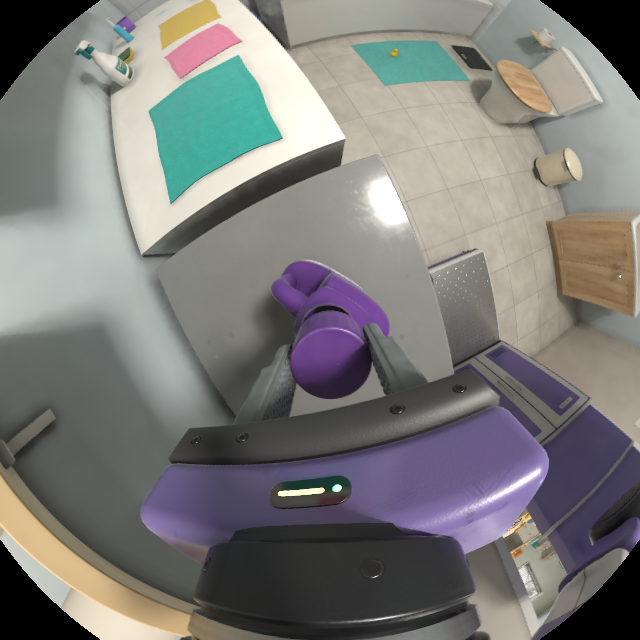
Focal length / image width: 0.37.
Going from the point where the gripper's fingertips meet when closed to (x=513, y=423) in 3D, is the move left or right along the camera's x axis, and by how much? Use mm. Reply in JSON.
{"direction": "right", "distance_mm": 39}

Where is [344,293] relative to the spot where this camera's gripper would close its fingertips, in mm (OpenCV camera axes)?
(19, -52, 72)

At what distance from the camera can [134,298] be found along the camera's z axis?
1.320 feet

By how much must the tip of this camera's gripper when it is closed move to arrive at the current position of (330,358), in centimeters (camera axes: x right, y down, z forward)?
(-0.1, 0.3, -3.0)

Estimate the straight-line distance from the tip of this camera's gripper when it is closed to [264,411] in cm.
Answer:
9.3

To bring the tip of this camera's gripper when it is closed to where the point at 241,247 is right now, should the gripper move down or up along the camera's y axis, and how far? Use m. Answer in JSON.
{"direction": "up", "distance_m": 0.171}

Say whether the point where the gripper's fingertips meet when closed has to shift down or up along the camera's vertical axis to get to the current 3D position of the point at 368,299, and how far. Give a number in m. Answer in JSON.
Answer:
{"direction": "up", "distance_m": 0.046}

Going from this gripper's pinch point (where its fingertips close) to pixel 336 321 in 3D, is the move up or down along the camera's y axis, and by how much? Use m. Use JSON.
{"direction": "up", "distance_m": 0.021}

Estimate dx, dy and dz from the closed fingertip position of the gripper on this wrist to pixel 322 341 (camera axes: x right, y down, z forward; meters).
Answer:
(-0.006, -0.008, -0.033)

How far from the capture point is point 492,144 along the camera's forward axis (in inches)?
38.88

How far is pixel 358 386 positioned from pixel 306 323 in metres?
0.061

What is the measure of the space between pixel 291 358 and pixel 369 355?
52 millimetres

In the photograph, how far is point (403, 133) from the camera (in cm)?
103.6

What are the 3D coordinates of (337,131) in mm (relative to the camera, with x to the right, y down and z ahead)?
(35, -382, 365)

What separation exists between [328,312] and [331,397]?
6.5cm

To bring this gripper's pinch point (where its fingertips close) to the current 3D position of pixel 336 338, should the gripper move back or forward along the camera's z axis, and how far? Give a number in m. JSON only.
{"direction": "back", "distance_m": 0.034}

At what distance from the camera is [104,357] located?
28.4cm

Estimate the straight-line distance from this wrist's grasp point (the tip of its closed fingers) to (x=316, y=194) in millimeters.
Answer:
355

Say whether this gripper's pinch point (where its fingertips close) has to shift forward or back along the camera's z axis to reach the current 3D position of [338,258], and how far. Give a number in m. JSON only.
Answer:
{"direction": "forward", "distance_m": 0.264}

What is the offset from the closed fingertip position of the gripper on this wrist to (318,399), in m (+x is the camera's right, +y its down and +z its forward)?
(-0.012, 0.167, 0.352)
